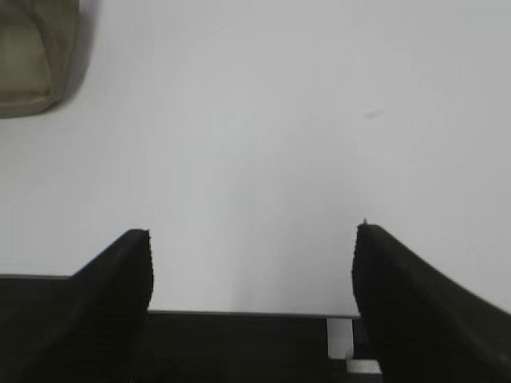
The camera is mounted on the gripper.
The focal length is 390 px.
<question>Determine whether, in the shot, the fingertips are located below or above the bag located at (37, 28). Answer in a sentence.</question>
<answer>The fingertips appear below the bag located at (37, 28) in the shot.</answer>
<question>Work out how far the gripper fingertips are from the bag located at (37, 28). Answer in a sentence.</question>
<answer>The separation between the fingertips and the bag located at (37, 28) measures 12.9 inches.</answer>
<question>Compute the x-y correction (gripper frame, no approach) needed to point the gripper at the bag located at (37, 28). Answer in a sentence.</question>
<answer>The sideways and vertical offset from the gripper's axis to the bag located at (37, 28) is 7.1 inches left and 1.9 inches up.</answer>
